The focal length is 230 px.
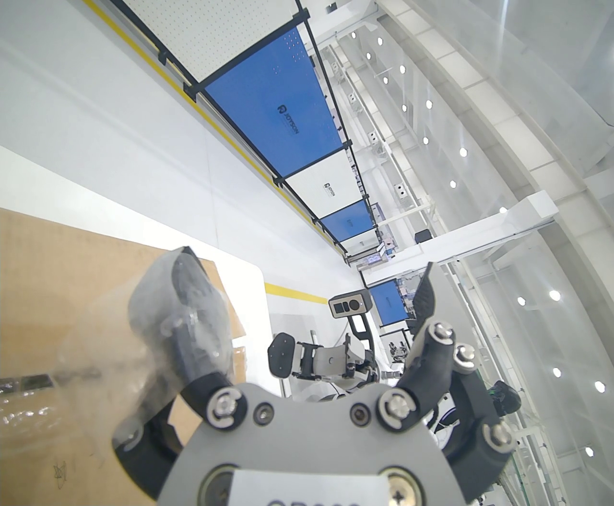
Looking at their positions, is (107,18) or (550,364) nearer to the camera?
(107,18)

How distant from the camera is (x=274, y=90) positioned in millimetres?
2081

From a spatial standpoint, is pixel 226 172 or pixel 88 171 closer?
pixel 88 171

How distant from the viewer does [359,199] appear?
12.931ft

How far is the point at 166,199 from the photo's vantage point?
4.239 ft

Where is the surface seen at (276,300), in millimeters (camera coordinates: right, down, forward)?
(-330, 437, 2107)

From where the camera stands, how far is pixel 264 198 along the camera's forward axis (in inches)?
102.87

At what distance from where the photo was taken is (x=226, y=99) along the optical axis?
80.73 inches

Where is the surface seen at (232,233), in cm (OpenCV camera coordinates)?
(-63.2, -15.8, 182.4)

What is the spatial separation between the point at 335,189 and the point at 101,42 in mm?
2906

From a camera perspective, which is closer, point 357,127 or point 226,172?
point 226,172

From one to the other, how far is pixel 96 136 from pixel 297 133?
193.7cm

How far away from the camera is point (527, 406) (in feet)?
15.792

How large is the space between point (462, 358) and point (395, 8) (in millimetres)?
8119

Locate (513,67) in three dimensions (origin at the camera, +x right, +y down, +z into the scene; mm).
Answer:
(3650, -3380, 3720)

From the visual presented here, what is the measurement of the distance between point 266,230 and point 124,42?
5.643 feet

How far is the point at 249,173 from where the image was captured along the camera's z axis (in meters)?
2.482

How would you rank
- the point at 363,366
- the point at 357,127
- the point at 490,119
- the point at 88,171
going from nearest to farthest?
the point at 363,366 → the point at 88,171 → the point at 490,119 → the point at 357,127

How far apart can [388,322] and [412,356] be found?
622.1cm

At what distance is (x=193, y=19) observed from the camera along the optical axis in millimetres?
1483

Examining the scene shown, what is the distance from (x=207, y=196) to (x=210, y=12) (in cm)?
127.3

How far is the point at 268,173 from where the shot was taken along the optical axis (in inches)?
118.64

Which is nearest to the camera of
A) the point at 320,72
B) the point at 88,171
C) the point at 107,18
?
the point at 88,171
